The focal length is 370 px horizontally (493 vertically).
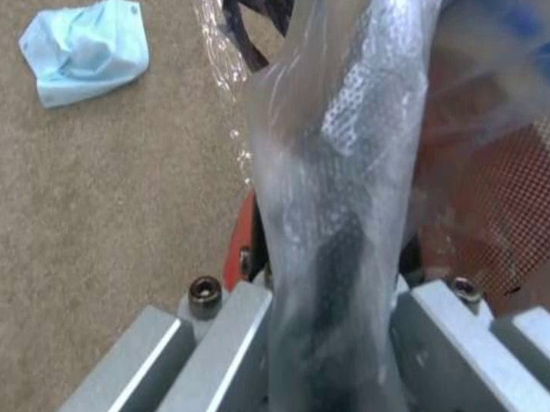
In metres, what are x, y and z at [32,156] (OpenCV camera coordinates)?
(-0.240, -0.037, 0.364)

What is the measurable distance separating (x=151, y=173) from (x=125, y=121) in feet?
0.168

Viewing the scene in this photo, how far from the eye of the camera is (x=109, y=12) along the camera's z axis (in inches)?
14.92

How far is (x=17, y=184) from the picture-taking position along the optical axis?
0.357m

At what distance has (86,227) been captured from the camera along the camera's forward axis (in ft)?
1.171

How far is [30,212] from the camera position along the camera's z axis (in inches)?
13.89

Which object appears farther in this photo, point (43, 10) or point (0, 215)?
point (43, 10)

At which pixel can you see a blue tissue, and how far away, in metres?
(87, 50), 0.354 metres

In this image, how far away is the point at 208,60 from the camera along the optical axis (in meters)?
0.409

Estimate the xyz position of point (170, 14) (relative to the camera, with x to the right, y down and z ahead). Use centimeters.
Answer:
(-11.8, -16.3, 41.5)

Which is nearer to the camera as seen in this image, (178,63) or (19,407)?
(19,407)

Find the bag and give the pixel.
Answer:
(341, 135)

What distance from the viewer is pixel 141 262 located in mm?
357

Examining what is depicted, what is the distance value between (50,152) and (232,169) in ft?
0.595

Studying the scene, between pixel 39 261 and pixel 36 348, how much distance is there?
58mm

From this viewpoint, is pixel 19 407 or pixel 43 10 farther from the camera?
pixel 43 10

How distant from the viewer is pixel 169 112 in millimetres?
391

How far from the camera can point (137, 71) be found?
1.264 feet

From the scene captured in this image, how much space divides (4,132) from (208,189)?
0.678 feet
